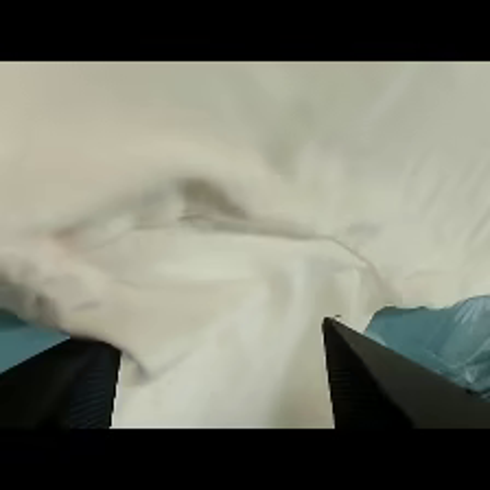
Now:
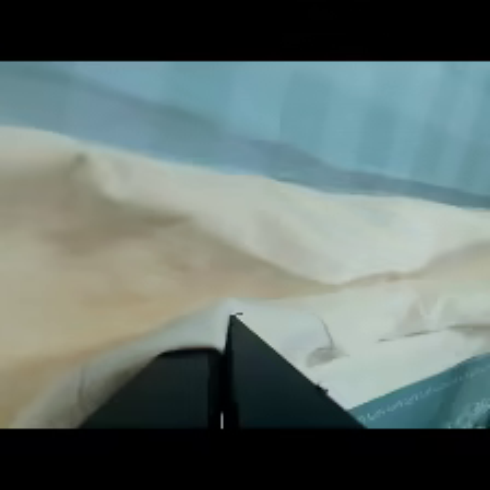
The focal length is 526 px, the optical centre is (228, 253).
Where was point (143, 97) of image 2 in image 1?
out of view
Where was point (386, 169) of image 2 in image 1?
out of view
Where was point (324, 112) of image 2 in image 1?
out of view
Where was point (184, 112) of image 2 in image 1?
out of view
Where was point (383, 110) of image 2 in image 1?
out of view
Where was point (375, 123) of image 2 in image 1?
out of view
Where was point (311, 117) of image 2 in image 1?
out of view
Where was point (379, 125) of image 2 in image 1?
out of view
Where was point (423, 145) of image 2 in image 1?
out of view
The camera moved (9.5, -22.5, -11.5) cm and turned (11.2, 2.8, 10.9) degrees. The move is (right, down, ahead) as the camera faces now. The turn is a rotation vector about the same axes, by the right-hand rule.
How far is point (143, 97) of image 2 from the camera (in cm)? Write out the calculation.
In image 1: out of view, so can't triangulate
Estimated depth: about 22.0 cm
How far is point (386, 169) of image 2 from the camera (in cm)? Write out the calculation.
In image 1: out of view, so can't triangulate
Estimated depth: about 36.8 cm
